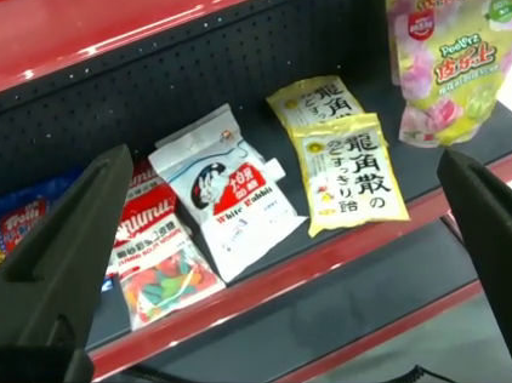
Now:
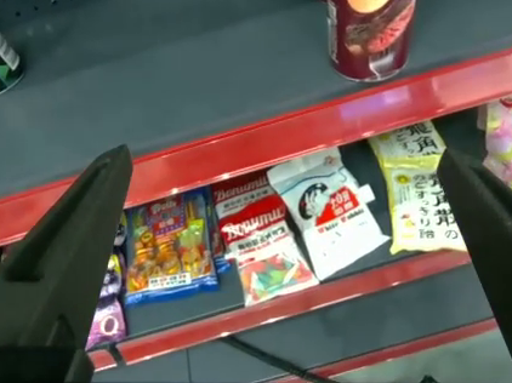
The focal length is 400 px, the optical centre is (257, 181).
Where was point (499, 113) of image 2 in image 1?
[410, 48]
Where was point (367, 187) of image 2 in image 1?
[274, 162]
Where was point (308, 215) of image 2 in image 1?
[204, 203]
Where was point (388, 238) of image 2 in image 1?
[305, 218]
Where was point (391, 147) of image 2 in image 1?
[300, 114]
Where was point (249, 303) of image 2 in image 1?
[137, 326]
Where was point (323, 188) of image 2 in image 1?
[220, 168]
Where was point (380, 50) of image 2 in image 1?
out of view
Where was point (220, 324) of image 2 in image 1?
[102, 361]
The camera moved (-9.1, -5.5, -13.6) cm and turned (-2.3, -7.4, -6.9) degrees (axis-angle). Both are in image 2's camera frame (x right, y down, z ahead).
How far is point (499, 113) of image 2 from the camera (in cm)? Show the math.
Same point in image 1: (410, 48)
Lens distortion: small
Corrected for the turn = (410, 48) rotated by (2.3, 7.4, 6.9) degrees = (493, 45)
Parallax in y = 45 − 113 = -68 px
Pixels from centre = 45 − 181 = -136 px
Depth = (focal length × move down − pixels from centre × move ahead) / parallax = (400 × (-5.5) − (-136) × (-13.6)) / (-68) = (-2200 − 1849.6) / (-68) = -4049.6 / (-68) = 59.6 cm
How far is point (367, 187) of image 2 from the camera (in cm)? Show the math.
Same point in image 1: (274, 162)
Lens distortion: small
Corrected for the turn = (274, 162) rotated by (2.3, 7.4, 6.9) degrees = (330, 151)
Parallax in x = 330 − 367 = -37 px
Pixels from centre = 330 − 257 = 73 px
Depth = (focal length × move right − pixels from centre × move ahead) / parallax = (400 × (-9.1) − 73 × (-13.6)) / (-37) = (-3640 − (-992.8)) / (-37) = -2647.2 / (-37) = 71.5 cm
